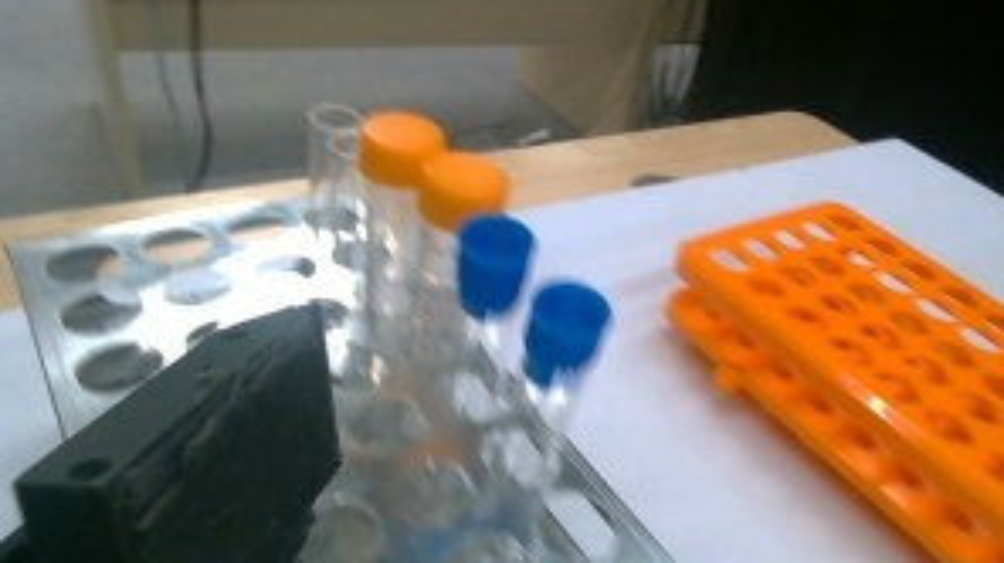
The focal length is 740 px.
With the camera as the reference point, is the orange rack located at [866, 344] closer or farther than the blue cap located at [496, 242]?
farther
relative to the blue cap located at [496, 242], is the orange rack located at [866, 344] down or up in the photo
down
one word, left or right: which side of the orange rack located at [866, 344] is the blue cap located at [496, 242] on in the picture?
left
